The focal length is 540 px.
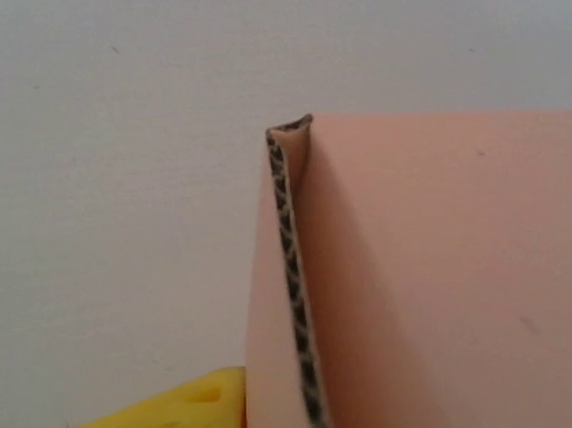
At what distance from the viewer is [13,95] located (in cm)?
11.8

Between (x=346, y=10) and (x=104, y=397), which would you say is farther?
(x=346, y=10)

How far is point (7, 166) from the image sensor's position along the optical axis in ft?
0.38

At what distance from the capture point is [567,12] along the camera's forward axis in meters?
0.18

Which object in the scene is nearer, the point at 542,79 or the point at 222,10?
the point at 222,10

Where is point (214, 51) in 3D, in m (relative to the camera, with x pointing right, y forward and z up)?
(-0.019, 0.137, 0.042)

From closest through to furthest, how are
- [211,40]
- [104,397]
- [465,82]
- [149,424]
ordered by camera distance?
[149,424]
[104,397]
[211,40]
[465,82]

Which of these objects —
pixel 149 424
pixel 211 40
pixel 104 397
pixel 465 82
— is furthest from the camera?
pixel 465 82

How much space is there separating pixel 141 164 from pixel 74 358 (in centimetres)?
4.6

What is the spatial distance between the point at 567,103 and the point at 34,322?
0.555 feet

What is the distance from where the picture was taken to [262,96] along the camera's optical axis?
14.0cm

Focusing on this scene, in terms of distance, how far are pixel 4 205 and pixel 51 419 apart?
0.152 ft

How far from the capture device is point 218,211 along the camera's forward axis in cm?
13.0

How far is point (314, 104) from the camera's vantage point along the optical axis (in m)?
0.14

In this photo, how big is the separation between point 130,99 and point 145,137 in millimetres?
10

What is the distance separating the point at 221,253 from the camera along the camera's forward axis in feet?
0.42

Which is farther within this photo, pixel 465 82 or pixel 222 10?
pixel 465 82

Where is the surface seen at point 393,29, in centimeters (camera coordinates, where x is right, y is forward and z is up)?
(3.2, 15.8, 5.5)

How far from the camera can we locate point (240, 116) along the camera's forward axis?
0.14 m

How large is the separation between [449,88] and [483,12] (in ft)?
0.11

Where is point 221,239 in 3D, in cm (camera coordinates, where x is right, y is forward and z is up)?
(-1.6, 12.9, -0.6)

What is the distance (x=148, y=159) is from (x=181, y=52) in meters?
0.03

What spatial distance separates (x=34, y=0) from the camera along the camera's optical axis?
0.12m
